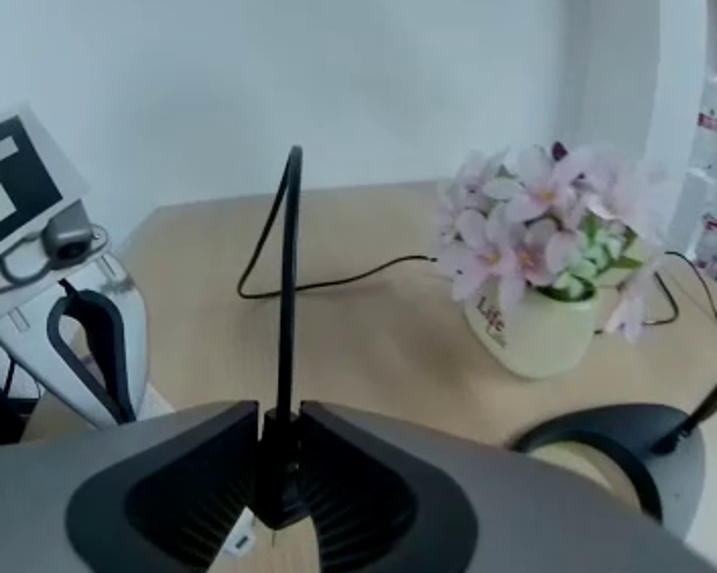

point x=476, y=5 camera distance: 21 inches
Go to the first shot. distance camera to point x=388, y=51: 22 inches
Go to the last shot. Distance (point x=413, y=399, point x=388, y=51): 26 inches
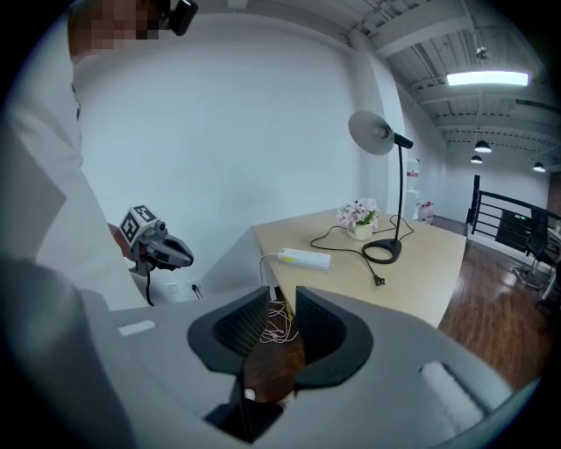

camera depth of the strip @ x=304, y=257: 19 inches
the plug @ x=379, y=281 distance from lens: 13 inches
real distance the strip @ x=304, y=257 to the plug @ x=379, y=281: 10 inches
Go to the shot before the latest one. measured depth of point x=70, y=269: 5 inches
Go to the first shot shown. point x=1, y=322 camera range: 4 inches
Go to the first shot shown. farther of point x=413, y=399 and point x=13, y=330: point x=413, y=399
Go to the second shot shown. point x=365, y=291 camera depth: 12 inches
